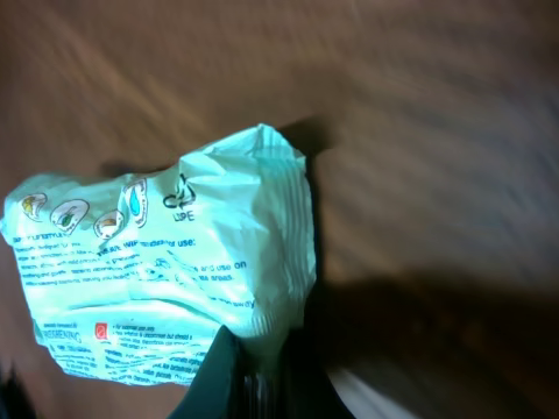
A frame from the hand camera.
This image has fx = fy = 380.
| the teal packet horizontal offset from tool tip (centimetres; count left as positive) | 2.4 |
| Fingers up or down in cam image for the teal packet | up |
